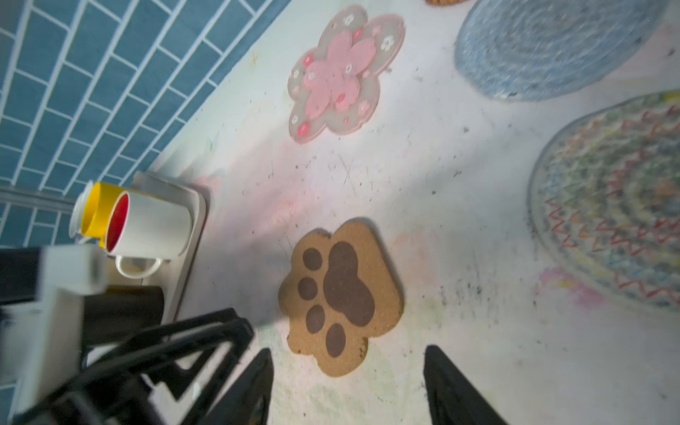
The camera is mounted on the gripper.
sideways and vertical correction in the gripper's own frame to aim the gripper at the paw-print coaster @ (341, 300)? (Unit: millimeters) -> left 3 mm / down 66 mm
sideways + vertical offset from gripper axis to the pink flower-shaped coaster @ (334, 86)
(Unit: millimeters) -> left 12 mm / up 93 mm
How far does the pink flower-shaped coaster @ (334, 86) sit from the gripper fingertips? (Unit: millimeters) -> 263 mm
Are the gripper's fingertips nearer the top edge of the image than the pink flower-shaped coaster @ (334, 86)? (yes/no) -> no
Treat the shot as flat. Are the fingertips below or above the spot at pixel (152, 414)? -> above
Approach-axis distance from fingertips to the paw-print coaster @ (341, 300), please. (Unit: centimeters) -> 9.7 cm
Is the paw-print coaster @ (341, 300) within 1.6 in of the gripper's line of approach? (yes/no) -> no
